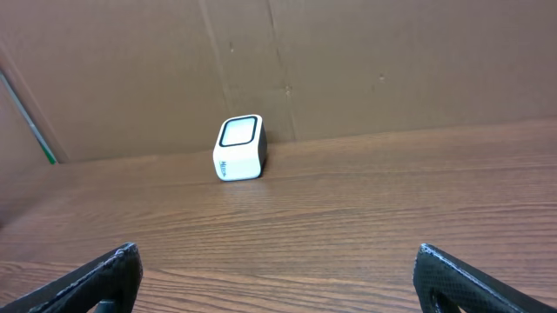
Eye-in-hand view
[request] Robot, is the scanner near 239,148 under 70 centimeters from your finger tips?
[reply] yes
